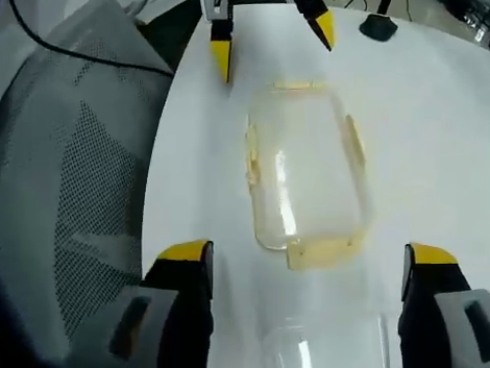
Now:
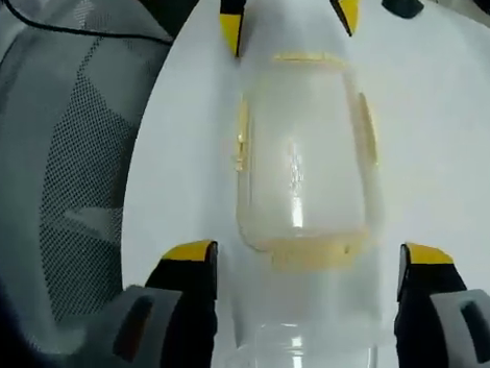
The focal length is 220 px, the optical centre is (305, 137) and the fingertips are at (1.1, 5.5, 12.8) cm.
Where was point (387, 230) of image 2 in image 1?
[380, 225]
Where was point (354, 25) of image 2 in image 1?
[333, 41]
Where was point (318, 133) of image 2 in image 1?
[311, 149]
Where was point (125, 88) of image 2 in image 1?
[131, 119]
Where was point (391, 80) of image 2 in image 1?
[372, 98]
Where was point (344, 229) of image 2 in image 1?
[342, 227]
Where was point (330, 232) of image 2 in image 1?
[330, 230]
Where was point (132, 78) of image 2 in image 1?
[138, 110]
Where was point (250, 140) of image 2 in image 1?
[259, 158]
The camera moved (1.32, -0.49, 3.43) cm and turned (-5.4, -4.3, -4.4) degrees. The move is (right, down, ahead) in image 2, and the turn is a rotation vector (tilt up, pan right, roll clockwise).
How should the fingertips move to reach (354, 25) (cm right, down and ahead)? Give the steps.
Match in image 1: (333, 41)
Lens distortion: too large to triangulate
Estimated depth ≈ 20.3 cm
Right of the camera ≈ 5.1 cm
Down from the camera ≈ -11.6 cm
Offset = (right, down, depth) − fingertips = (5.1, -11.6, 20.3) − (1.1, 5.5, 12.8) = (4.0, -17.1, 7.5) cm
If I closed now, would that point be between the fingertips? no
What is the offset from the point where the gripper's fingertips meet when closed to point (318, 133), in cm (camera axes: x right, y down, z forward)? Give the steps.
Match in image 1: (311, 149)
Lens distortion: too large to triangulate
Estimated depth ≈ 19.3 cm
Right of the camera = (x − centre x) × depth / focal length = (318 − 305) × 19.3 / 220 = 1.1 cm
Down from the camera = (y − centre y) × depth / focal length = (133 − 137) × 19.3 / 220 = -0.4 cm
Offset = (right, down, depth) − fingertips = (1.1, -0.4, 19.3) − (1.1, 5.5, 12.8) = (0.0, -5.9, 6.5) cm
If I closed now, would that point be between the fingertips? no
